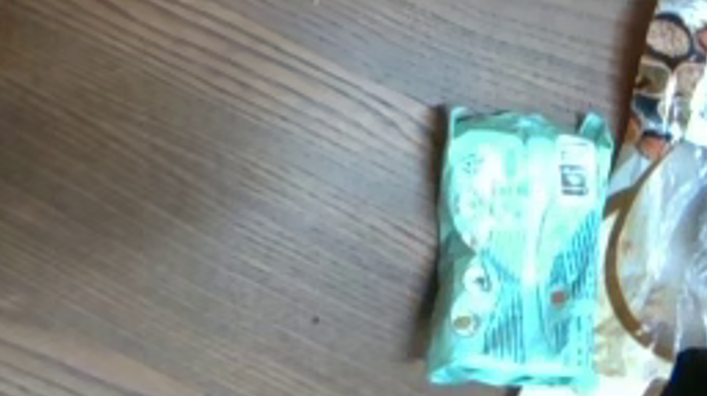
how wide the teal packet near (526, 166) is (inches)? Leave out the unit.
2.8

